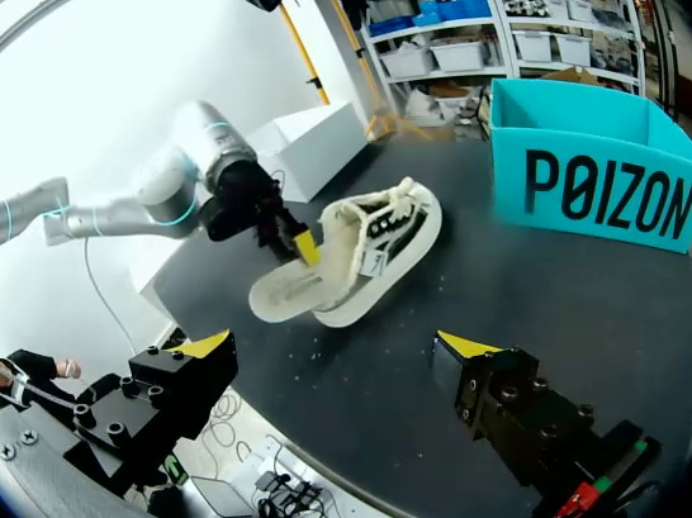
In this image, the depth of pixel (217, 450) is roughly 37.0in.
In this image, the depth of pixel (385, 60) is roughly 71.8in.
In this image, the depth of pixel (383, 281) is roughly 13.5in.
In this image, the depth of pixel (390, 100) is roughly 86.9in.
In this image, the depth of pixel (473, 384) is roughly 2.8in.
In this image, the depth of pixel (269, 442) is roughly 33.8in.
